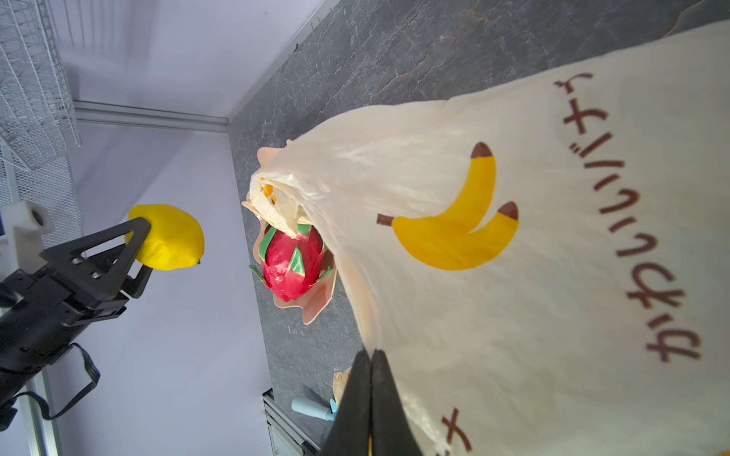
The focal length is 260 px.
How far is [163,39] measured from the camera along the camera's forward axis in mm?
401

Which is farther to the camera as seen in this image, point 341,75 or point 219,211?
point 219,211

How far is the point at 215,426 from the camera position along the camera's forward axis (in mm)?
649

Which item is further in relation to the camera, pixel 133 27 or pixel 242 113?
pixel 242 113

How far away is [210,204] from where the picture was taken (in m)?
0.674

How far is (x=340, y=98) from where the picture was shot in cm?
35.2

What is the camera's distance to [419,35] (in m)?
0.260

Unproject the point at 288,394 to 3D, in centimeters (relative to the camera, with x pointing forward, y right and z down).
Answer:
(61.6, -19.1, 39.3)

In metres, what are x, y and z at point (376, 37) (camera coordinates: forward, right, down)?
(0.297, 0.009, -0.199)

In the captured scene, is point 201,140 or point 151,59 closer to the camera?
point 151,59

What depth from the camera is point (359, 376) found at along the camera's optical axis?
0.078 meters

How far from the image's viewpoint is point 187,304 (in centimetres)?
62.1

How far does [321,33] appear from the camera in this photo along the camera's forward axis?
363 millimetres

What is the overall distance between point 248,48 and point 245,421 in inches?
33.31

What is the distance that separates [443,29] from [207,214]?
667 mm

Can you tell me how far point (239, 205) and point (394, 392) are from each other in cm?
74.6

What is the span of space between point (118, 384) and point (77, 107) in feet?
1.755

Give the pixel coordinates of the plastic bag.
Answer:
[553,237]
